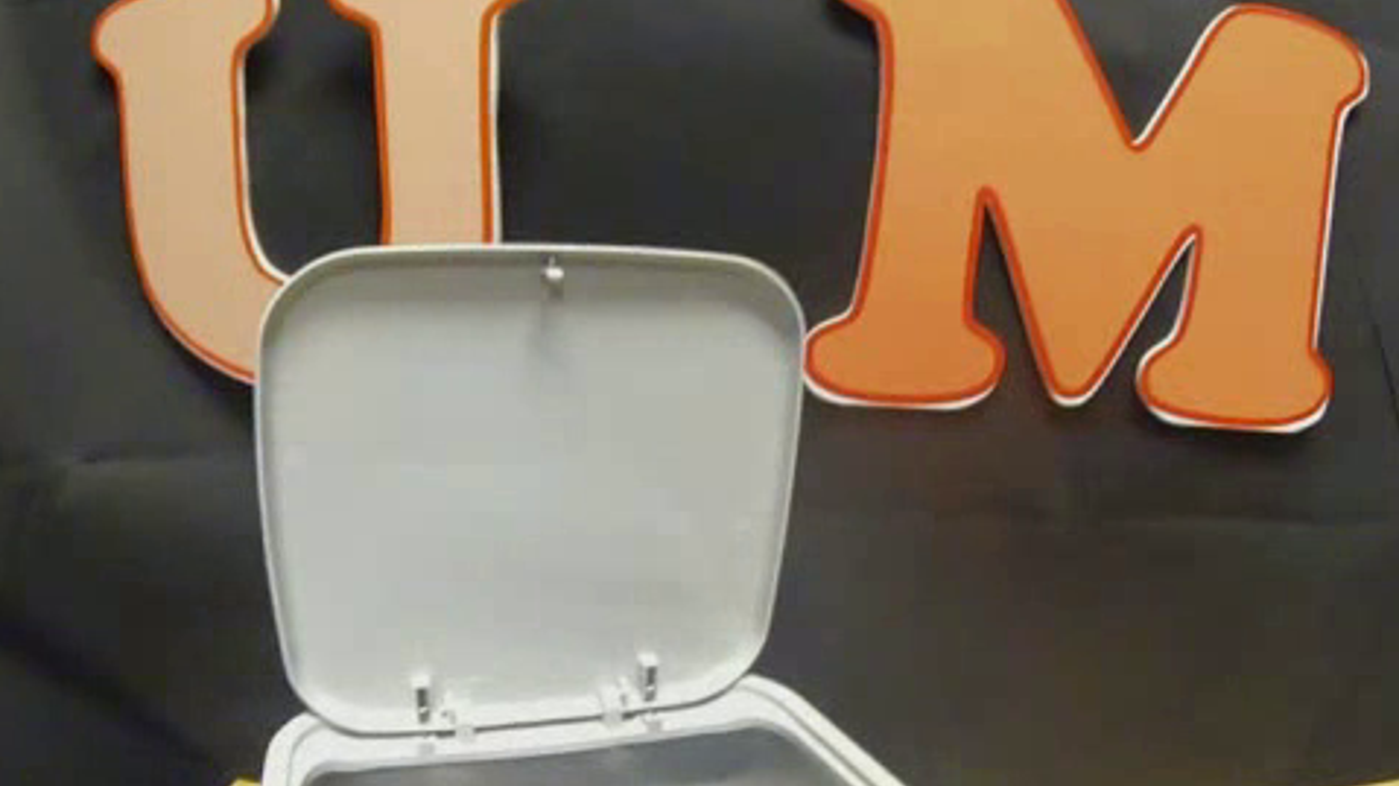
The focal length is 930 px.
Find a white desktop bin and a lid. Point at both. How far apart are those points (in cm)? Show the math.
White desktop bin: at (544, 761), depth ≈ 38.0 cm
Lid: at (518, 395), depth ≈ 32.7 cm
Difference across the image ≈ 17.1 cm
Depth difference = 38.0 − 32.7 = 5.3 cm
Distance = √(difference across the image² + depth difference²) = √(17.1² + 5.3²) = 17.9 cm
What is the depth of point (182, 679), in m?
0.67
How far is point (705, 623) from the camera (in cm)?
39.1
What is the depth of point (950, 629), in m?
0.61
